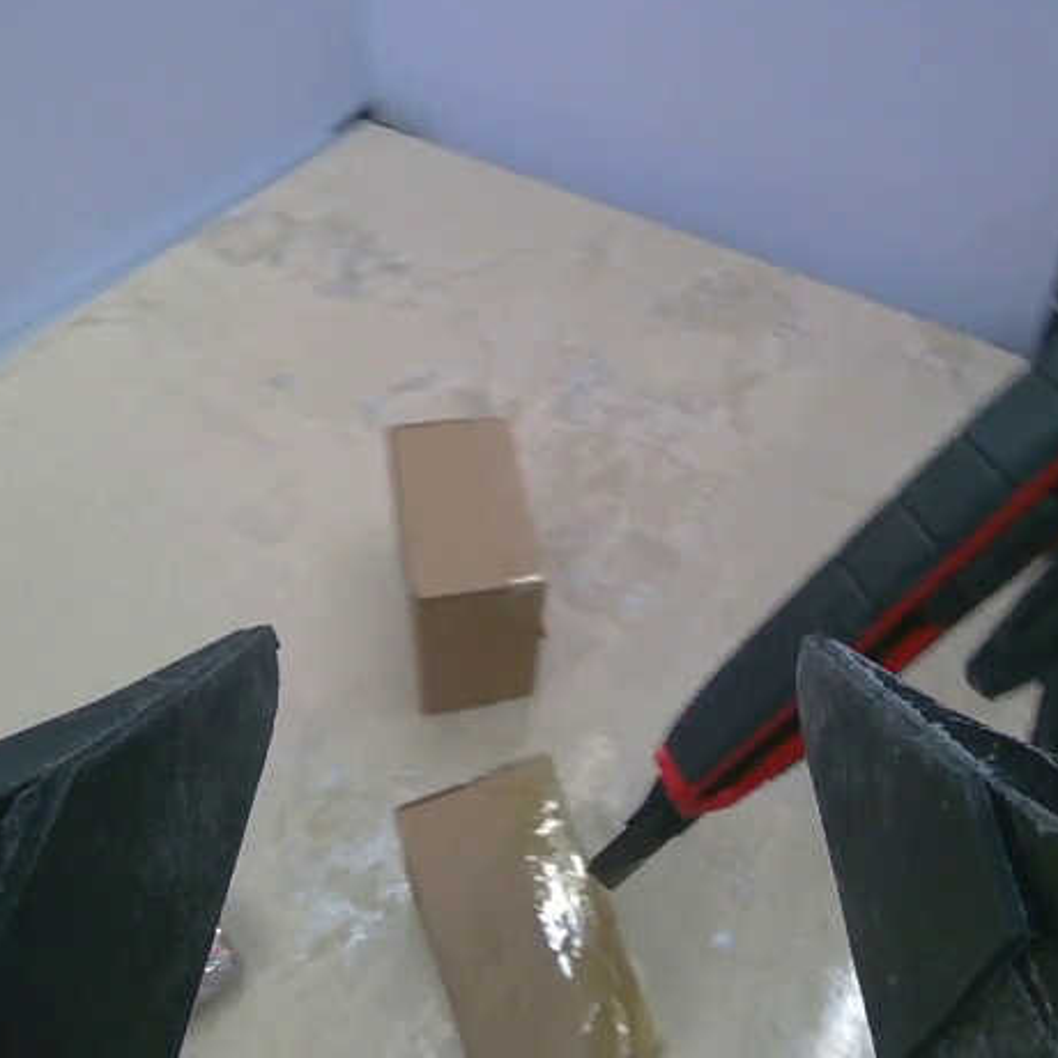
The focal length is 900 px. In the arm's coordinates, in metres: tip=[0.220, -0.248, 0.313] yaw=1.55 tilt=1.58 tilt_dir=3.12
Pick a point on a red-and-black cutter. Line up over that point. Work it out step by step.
Red-and-black cutter: at (1038, 461)
Spot straight below the gripper: (533, 988)
Error right in the image ~ 0.087 m
Error up in the image ~ 0.030 m
Image right, in the arm's axes = (cos(yaw), sin(yaw)) = (cos(1.55), sin(1.55)) = (0.021, 1.000)
Image up, in the arm's axes = (-sin(yaw), cos(yaw)) = (-1.000, 0.021)
Move = error right * image right + error up * image up = 0.087 * (0.021, 1.000) + 0.030 * (-1.000, 0.021) = (-0.028, 0.088) m
Target = tip + move = (0.220, -0.248) + (-0.028, 0.088) = (0.192, -0.160) m
Distance to move = sqrt((-0.028)**2 + 0.088**2) = 0.092 m
Already lined up (within 0.02 m)? 0.092 >= 0.02, so no
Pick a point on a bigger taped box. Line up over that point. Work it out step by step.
Bigger taped box: at (516, 918)
Spot straight below the gripper: (533, 988)
Error right in the image ~ -0.006 m
Error up in the image ~ 0.023 m
Image right, in the arm's axes = (cos(yaw), sin(yaw)) = (cos(1.55), sin(1.55)) = (0.021, 1.000)
Image up, in the arm's axes = (-sin(yaw), cos(yaw)) = (-1.000, 0.021)
Move = error right * image right + error up * image up = -0.006 * (0.021, 1.000) + 0.023 * (-1.000, 0.021) = (-0.023, -0.006) m
Target = tip + move = (0.220, -0.248) + (-0.023, -0.006) = (0.197, -0.254) m
Distance to move = sqrt((-0.023)**2 + (-0.006)**2) = 0.024 m
Already lined up (within 0.02 m)? 0.024 >= 0.02, so no
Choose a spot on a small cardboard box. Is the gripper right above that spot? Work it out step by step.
Small cardboard box: at (465, 530)
Spot straight below the gripper: (533, 988)
Error right in the image ~ -0.037 m
Error up in the image ~ 0.196 m
Image right, in the arm's axes = (cos(yaw), sin(yaw)) = (cos(1.55), sin(1.55)) = (0.021, 1.000)
Image up, in the arm's axes = (-sin(yaw), cos(yaw)) = (-1.000, 0.021)
Move = error right * image right + error up * image up = -0.037 * (0.021, 1.000) + 0.196 * (-1.000, 0.021) = (-0.197, -0.033) m
Target = tip + move = (0.220, -0.248) + (-0.197, -0.033) = (0.023, -0.281) m
Distance to move = sqrt((-0.197)**2 + (-0.033)**2) = 0.200 m
Lined up (within 0.02 m)? 0.200 >= 0.02, so no
